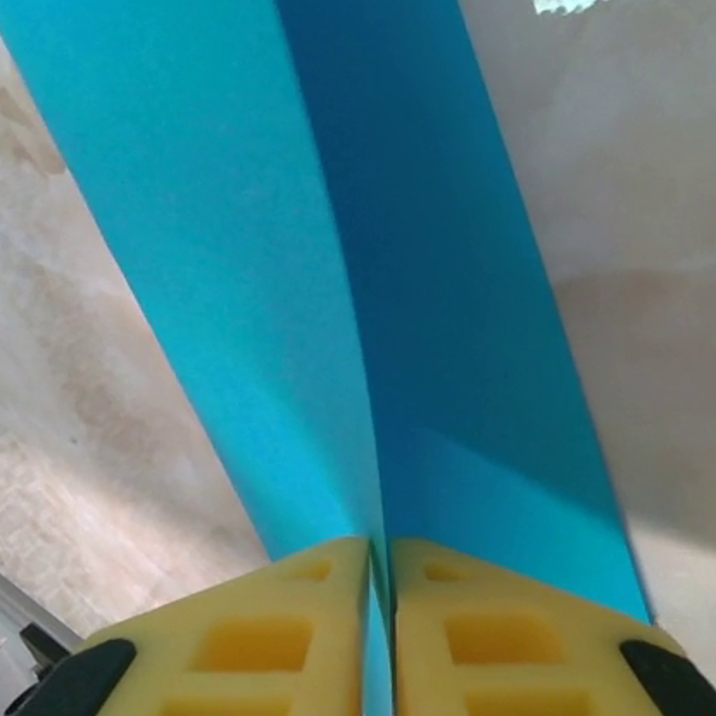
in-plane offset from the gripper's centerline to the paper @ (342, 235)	Left: 0.5 centimeters, up: 4.1 centimeters.
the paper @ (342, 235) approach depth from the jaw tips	2.1 centimeters.
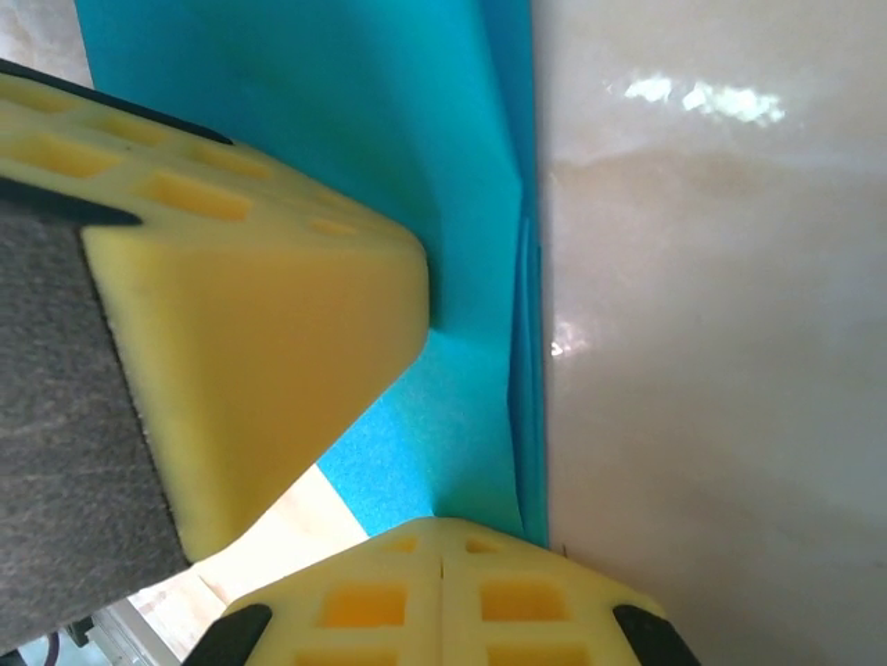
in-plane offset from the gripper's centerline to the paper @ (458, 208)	Right: 0.1 centimeters, up: 5.8 centimeters.
